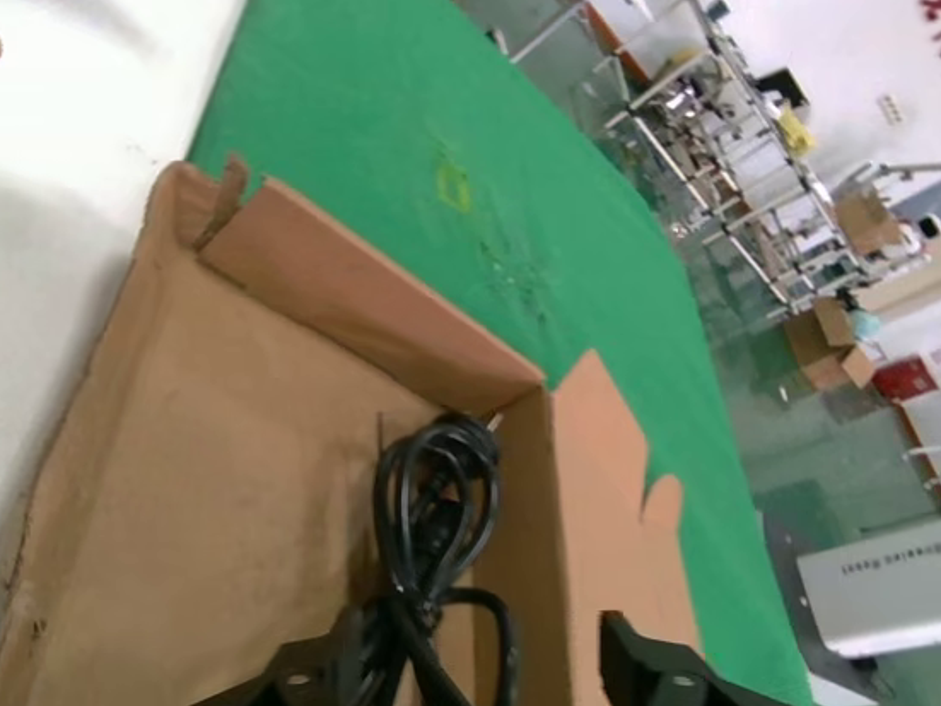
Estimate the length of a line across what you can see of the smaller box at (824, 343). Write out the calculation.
True size: about 59.6 cm
Endpoints: (808, 311), (845, 384)
Size in pixels = sqrt((845 - 808)^2 + (384 - 311)^2) = 82 px
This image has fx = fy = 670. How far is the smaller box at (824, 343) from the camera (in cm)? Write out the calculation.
Depth = focal length * true size / size in pixels = 670 * 59.6 / 82 = 487.0 cm
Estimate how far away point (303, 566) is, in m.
0.256
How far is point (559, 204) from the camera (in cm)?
63.2
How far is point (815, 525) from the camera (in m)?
3.392
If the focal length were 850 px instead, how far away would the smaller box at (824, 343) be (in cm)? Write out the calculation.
Depth = focal length * true size / size in pixels = 850 * 59.6 / 82 = 617.8 cm
